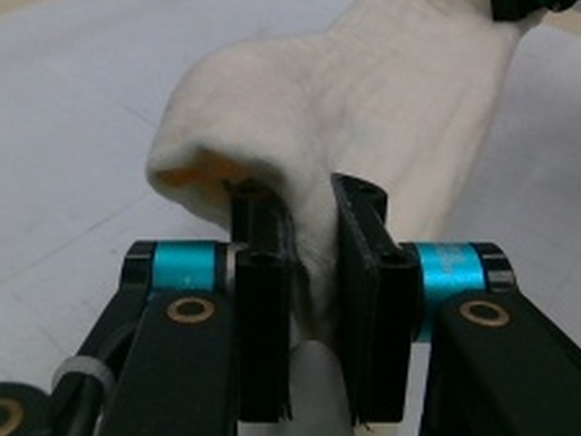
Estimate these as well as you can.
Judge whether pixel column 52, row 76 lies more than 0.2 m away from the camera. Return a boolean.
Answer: True
